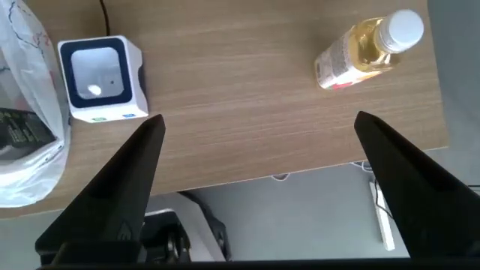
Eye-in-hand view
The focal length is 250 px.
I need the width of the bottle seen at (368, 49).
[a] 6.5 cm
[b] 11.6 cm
[a] 6.5 cm
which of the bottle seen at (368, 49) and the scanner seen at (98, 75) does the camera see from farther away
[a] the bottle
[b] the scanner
[b] the scanner
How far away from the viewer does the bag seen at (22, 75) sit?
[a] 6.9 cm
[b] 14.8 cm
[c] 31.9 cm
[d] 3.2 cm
[c] 31.9 cm
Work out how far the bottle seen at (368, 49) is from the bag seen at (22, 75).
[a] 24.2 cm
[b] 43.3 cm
[b] 43.3 cm
